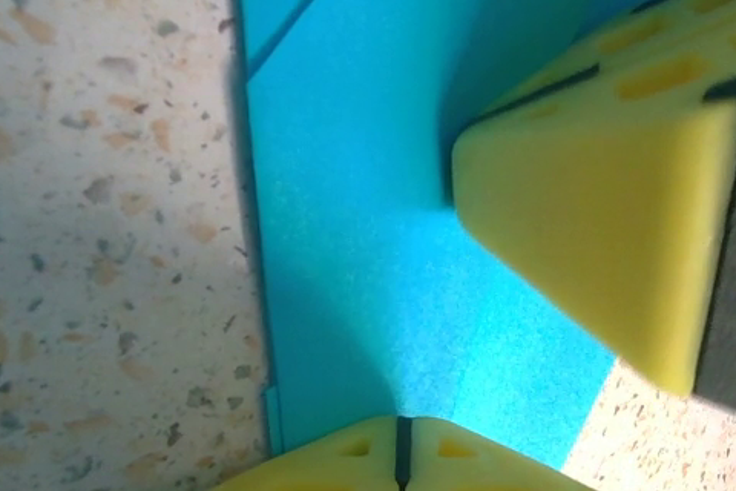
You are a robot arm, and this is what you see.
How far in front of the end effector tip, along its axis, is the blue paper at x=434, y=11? 1.6 centimetres.
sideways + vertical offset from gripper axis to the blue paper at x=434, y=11 0.4 centimetres right, then 6.3 centimetres up.
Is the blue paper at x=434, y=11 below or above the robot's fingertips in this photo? Above.
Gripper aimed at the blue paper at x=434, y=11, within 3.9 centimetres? No.
